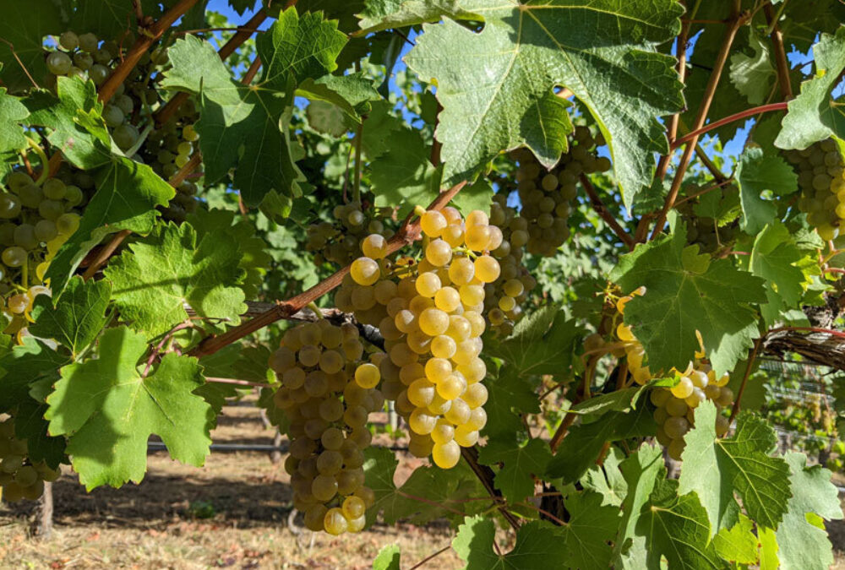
### Depth estimate for the green grape leaf at (257, 105), please.
53.0 cm

